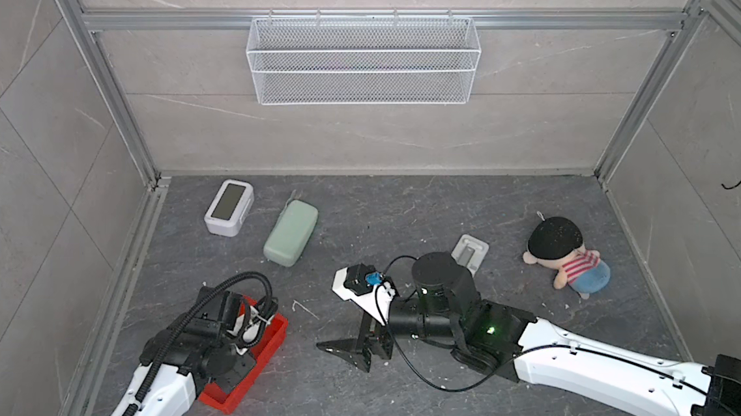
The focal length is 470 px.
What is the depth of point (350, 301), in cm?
61.3
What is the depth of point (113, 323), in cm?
98.9
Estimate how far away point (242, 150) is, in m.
1.20
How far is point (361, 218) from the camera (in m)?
1.14
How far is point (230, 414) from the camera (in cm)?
84.8
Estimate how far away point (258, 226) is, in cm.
113.0
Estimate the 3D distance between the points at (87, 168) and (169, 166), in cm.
27.8
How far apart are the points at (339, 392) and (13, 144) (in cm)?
70.0
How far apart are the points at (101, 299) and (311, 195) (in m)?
0.53
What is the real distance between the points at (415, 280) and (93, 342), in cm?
76.9
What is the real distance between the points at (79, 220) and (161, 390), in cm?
59.0
